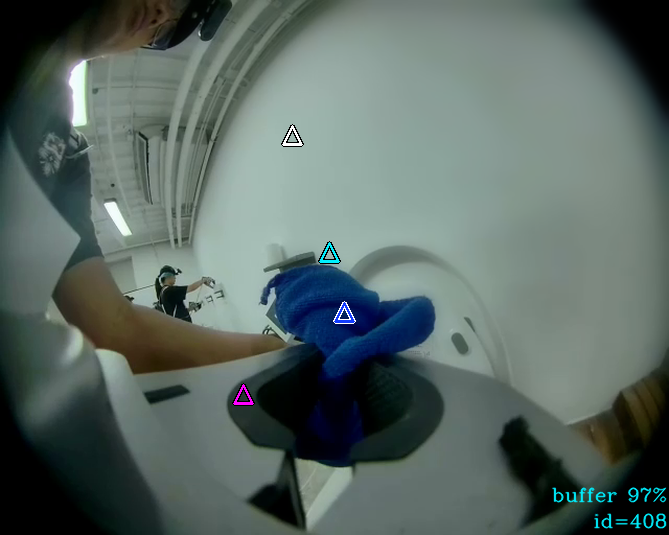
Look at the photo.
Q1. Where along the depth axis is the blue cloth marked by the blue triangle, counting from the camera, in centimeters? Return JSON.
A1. {"estimate_cm": 9.7}

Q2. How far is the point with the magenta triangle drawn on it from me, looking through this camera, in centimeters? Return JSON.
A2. {"estimate_cm": 4.4}

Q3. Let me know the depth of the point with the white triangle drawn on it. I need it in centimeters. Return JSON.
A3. {"estimate_cm": 59.5}

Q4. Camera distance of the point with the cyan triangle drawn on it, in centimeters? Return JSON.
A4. {"estimate_cm": 59.4}

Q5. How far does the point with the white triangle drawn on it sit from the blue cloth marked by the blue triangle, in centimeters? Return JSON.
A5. {"estimate_cm": 84.0}

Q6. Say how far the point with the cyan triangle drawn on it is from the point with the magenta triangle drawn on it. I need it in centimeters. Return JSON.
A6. {"estimate_cm": 56.0}

